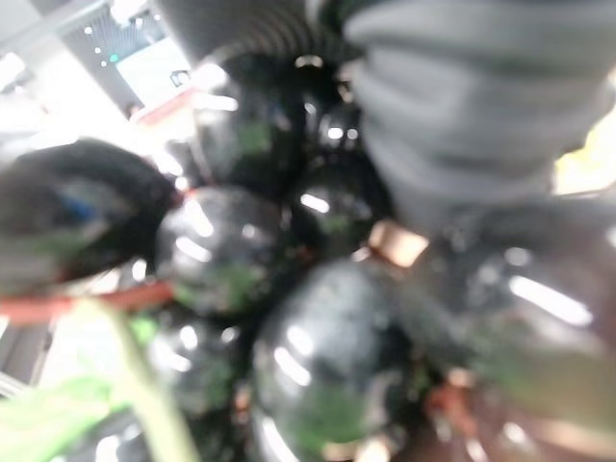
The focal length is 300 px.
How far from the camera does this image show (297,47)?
0.087m

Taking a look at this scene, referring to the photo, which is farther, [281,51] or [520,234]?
[281,51]

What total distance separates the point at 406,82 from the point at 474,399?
0.242 feet

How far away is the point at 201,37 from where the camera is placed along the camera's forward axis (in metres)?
0.087

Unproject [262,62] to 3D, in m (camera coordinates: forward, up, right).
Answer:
(0.083, 0.051, -0.014)

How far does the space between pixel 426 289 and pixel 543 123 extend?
0.047 m

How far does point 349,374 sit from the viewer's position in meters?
0.065

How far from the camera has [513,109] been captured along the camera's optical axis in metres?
0.068

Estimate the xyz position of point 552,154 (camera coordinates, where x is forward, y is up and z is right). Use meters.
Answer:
(0.077, 0.024, 0.061)

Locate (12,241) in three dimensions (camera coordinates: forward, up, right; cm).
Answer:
(6.5, 0.2, -6.5)

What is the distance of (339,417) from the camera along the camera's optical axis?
0.067 metres

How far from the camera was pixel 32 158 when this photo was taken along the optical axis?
0.220 ft

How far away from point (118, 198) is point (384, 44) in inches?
2.90

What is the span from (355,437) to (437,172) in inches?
2.72

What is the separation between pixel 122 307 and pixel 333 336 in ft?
0.179

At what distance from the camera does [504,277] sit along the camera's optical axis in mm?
57

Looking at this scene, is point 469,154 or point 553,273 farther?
point 469,154

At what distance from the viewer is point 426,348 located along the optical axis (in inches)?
2.67

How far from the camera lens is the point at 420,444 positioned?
0.074m

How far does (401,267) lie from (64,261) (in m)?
0.089
